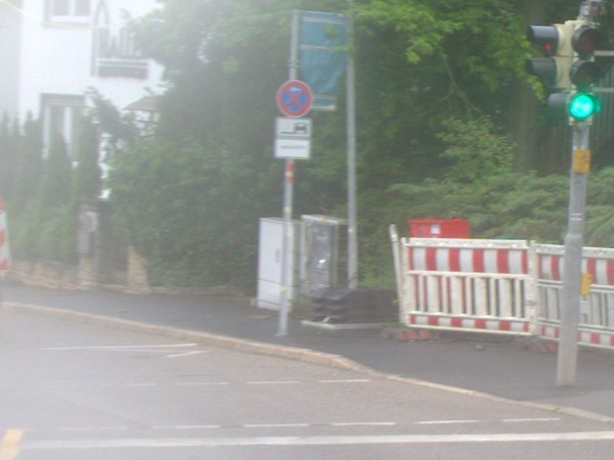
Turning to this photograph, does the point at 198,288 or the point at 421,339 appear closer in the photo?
the point at 421,339

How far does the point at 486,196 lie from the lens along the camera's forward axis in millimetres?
27688

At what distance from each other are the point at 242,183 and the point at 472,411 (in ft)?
54.0

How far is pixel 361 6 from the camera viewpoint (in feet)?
95.9

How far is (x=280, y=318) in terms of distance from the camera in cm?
3068

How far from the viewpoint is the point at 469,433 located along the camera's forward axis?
1796 centimetres

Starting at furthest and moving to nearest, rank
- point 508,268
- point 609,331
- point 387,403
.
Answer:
point 508,268, point 609,331, point 387,403

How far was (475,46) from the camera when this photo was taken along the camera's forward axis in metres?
30.8

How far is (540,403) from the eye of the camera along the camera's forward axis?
2041 centimetres

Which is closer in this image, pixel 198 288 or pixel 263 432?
pixel 263 432

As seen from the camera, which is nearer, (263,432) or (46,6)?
(263,432)

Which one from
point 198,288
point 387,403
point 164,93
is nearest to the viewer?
point 387,403

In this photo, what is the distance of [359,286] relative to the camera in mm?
31093

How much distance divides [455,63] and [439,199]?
1677 millimetres

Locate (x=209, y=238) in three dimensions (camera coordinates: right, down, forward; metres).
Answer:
(-1.44, 0.12, 36.47)

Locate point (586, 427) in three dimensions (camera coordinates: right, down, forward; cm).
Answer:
(212, 149, 1865)

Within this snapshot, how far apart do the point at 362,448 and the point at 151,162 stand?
2047 cm

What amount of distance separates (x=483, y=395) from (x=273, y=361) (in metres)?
4.42

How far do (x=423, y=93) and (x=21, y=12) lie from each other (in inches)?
1050

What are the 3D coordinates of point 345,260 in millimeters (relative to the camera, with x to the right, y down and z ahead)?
(494, 389, 31303)

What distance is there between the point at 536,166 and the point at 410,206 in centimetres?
164

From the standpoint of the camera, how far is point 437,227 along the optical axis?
27.6 m

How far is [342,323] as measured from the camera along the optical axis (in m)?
29.0
